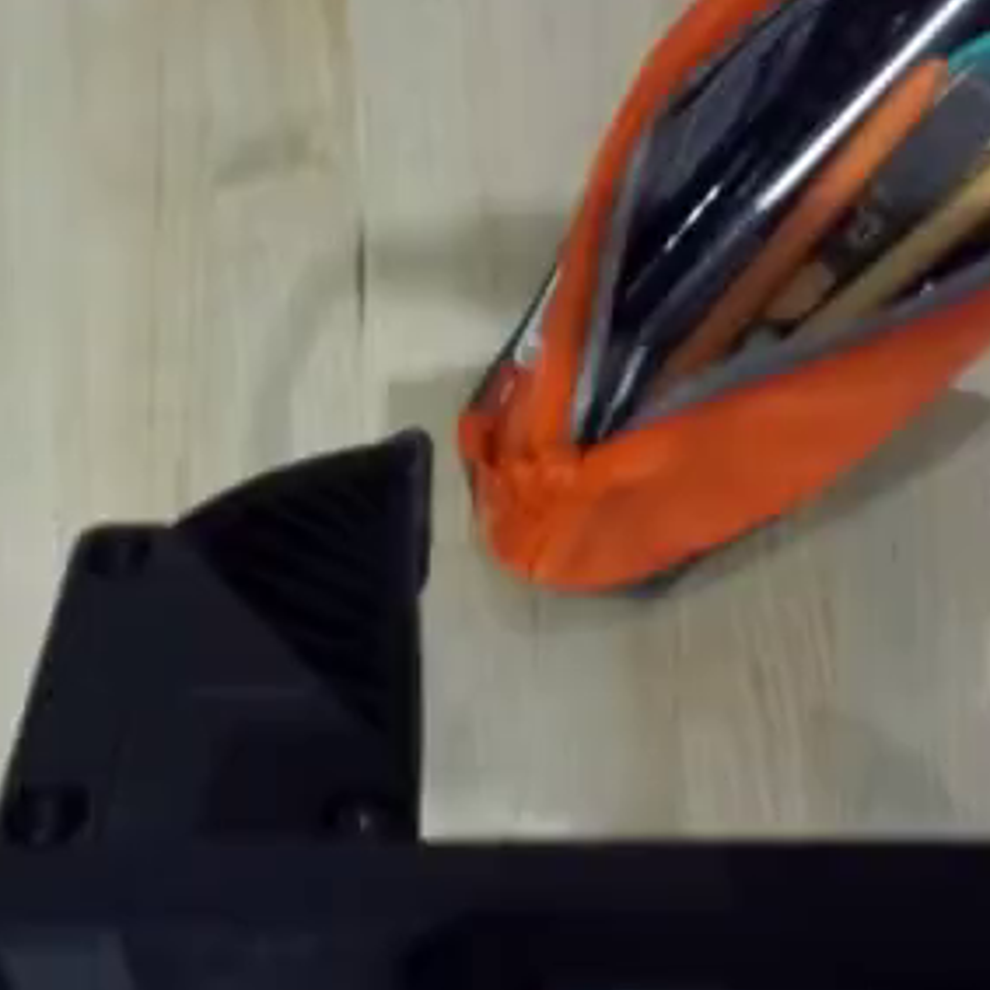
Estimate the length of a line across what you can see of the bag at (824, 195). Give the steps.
True size ≈ 9.9 cm
Opposite edges: (672, 27), (973, 359)
Apparent size = √((973 - 672)² + (359 - 27)²) = 448 px
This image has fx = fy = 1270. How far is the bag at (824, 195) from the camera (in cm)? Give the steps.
Distance = focal length × true size / apparent size = 1270 × 9.9 / 448 = 28.1 cm
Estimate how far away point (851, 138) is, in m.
0.318
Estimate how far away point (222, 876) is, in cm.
11.1
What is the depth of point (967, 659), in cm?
35.4
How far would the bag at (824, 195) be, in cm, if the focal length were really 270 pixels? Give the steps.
Distance = focal length × true size / apparent size = 270 × 9.9 / 448 = 6.0 cm
